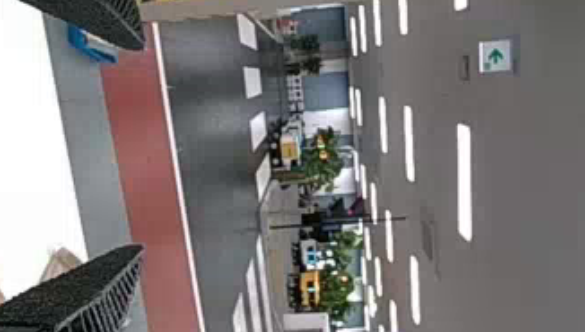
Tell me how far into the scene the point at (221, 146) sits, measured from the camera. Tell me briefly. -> 15.5 feet.
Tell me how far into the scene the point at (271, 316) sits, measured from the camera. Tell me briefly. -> 23.4 feet.
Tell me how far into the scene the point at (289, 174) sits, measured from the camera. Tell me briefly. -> 29.5 feet.
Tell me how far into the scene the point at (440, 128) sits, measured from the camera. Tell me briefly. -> 15.8 feet.
